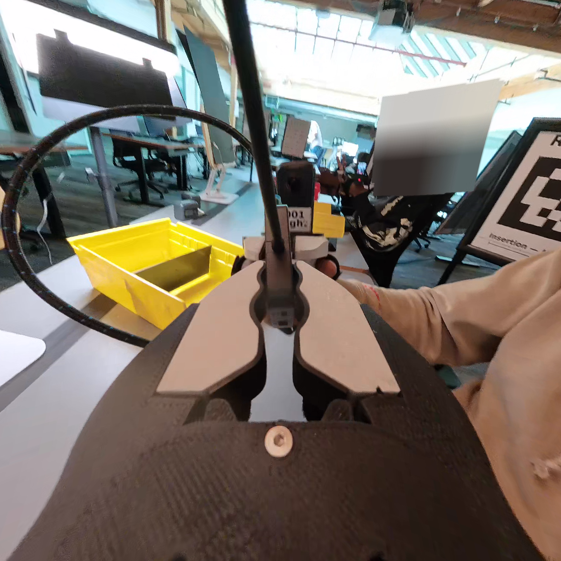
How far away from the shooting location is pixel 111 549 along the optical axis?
37mm

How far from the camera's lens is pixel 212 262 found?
549 millimetres

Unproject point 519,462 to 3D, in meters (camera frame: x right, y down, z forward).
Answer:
(0.269, 0.204, 0.264)

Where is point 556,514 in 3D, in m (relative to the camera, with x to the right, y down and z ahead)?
(0.267, 0.226, 0.228)

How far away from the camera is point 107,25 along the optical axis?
12.85 inches

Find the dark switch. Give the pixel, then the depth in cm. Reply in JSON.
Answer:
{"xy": [278, 285], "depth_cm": 11.5}

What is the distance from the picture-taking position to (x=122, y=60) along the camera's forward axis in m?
0.355

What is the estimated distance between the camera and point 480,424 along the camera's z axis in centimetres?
31.5

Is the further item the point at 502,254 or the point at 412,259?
the point at 412,259

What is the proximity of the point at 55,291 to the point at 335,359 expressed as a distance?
0.577 meters

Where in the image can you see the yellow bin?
(152,267)

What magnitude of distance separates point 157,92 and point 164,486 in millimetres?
532

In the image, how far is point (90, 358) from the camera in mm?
338

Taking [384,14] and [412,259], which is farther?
[384,14]

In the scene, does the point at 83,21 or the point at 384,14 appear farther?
the point at 384,14

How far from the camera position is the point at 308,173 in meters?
0.262

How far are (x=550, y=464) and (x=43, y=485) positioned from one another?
0.500 m

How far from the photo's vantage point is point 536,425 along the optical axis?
0.261 meters

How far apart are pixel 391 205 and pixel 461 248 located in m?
0.451
